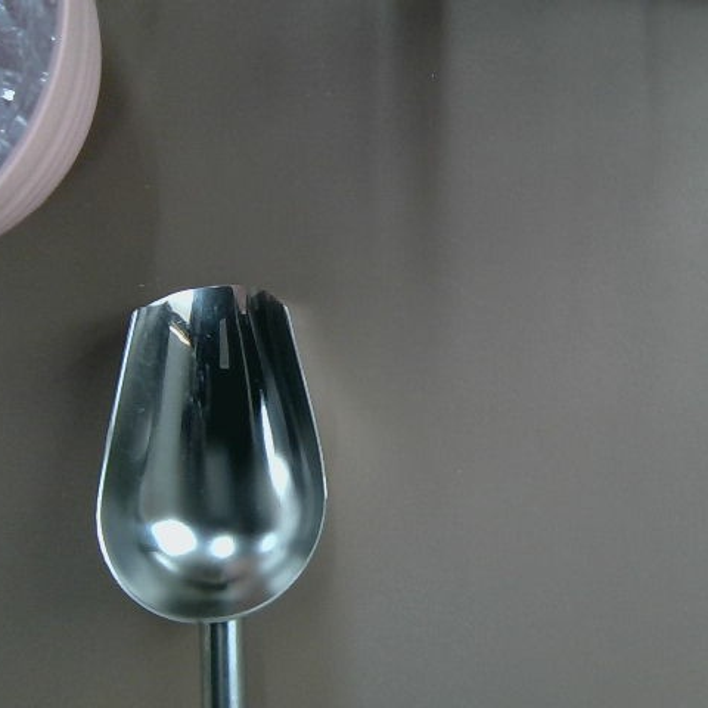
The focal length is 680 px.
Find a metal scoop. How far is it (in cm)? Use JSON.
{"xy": [217, 457], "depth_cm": 30.8}
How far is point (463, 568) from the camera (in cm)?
34.0
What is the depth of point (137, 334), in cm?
30.7
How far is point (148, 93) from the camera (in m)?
0.33
